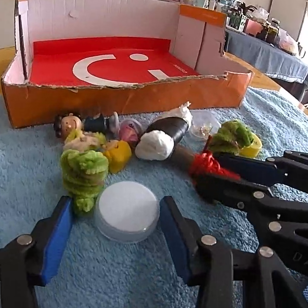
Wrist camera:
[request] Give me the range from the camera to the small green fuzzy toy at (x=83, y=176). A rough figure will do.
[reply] approximately 11 cm
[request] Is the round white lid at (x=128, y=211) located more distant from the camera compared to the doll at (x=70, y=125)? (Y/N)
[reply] N
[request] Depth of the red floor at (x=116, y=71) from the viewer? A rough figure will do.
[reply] approximately 27 cm
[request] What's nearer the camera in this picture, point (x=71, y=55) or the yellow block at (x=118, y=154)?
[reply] the yellow block at (x=118, y=154)
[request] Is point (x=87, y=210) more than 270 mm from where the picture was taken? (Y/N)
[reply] N
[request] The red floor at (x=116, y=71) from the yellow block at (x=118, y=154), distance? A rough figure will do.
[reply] approximately 18 cm
